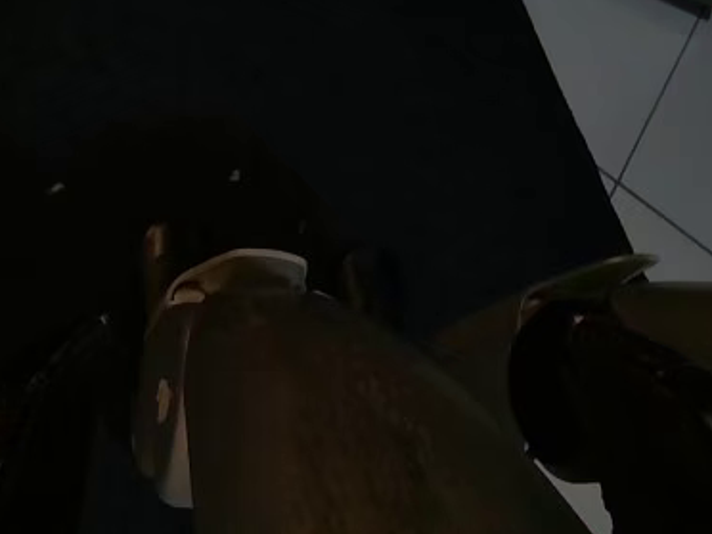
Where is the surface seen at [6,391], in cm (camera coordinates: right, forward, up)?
(-3.8, 8.1, -1.4)

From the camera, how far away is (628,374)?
3.90 inches

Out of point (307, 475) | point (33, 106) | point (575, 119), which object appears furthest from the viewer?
point (575, 119)

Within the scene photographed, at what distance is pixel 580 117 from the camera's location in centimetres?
80.6

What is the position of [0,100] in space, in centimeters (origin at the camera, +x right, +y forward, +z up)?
(-25.7, 53.5, 12.1)

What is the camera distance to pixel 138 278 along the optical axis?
580 millimetres

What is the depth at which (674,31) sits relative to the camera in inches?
34.00

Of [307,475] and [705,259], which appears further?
[705,259]

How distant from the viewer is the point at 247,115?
2.094 ft

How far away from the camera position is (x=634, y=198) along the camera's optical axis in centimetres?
83.9

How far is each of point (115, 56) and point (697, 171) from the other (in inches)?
25.06

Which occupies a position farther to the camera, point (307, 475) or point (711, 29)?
point (711, 29)

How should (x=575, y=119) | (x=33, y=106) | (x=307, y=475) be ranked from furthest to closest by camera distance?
(x=575, y=119) → (x=33, y=106) → (x=307, y=475)

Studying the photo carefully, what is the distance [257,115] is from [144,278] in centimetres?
17.3

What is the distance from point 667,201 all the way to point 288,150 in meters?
0.44

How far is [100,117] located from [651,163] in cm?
58.6

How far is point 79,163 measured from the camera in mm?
561

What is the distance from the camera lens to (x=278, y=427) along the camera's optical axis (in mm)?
136

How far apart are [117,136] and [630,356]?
0.53 meters

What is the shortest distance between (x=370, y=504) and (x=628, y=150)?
0.80 m

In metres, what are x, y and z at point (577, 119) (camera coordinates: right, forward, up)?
(0.224, 0.803, 0.151)

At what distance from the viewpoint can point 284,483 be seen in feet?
0.41
